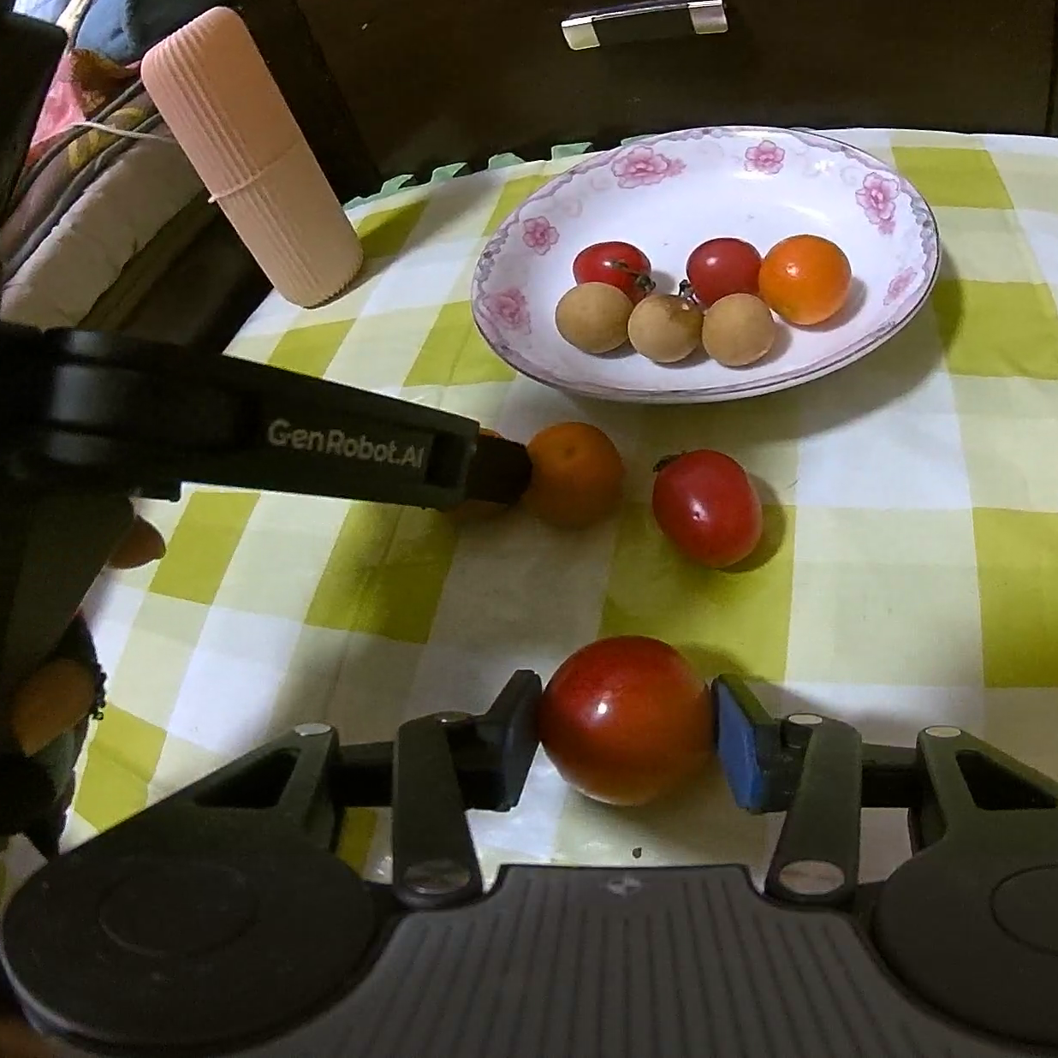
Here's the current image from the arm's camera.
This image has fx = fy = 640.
When a scanner sweeps this picture from top to bottom, does it reach the smaller red tomato near (707, 507) earlier than the big red tomato near (624, 718)? Yes
Cutting the print down the middle and keeping only the right piece, would you still have most of the flowered plate near (908, 203)? Yes
Ranking the objects by how close they appear to the image's bottom edge, closest first, does the smaller red tomato near (707, 507) rank above the big red tomato near (624, 718)? No
